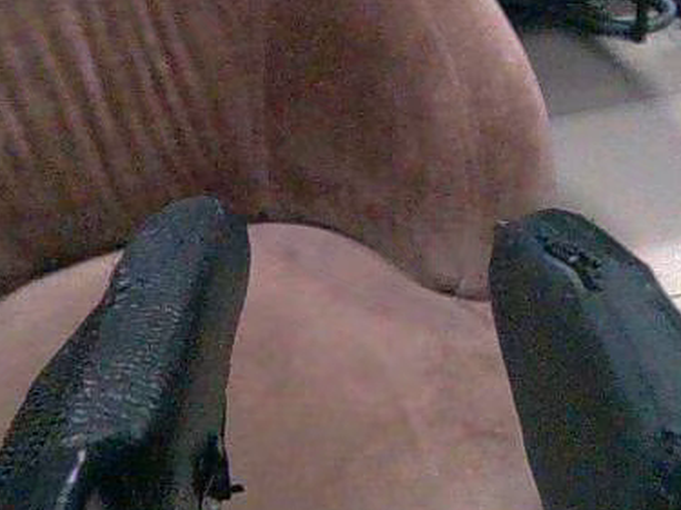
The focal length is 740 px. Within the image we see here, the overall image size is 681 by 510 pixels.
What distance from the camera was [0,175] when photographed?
790 mm

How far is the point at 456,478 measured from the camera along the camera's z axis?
57.5 cm

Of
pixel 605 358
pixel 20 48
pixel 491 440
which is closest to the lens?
pixel 605 358

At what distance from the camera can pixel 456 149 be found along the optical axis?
24.78 inches

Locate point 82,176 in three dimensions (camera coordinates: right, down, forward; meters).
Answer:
(-0.288, -0.087, 0.809)

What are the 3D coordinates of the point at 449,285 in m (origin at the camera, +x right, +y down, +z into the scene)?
(0.103, 0.028, 0.712)

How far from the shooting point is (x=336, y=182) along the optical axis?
76.7 centimetres

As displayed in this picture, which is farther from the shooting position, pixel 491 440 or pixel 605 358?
pixel 491 440

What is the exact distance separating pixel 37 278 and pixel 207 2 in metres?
0.385

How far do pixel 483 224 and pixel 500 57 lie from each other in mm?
143

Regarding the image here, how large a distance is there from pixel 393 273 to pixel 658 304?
2.247 ft

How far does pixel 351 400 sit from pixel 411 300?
0.448 feet

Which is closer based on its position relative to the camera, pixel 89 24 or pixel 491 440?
pixel 491 440

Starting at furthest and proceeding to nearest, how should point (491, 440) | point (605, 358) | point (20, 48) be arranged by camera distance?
point (20, 48) > point (491, 440) > point (605, 358)

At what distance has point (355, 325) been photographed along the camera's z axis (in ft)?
2.296

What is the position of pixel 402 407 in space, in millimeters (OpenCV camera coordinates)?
(50, 124, 622)

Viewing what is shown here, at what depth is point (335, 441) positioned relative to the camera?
0.602 metres

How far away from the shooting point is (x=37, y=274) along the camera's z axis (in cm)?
86.5

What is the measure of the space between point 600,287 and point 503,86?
0.554 meters

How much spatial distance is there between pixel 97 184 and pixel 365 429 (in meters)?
0.419

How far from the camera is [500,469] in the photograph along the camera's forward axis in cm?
58.1

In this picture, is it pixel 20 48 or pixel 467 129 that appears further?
pixel 20 48

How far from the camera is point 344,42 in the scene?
69.0 cm
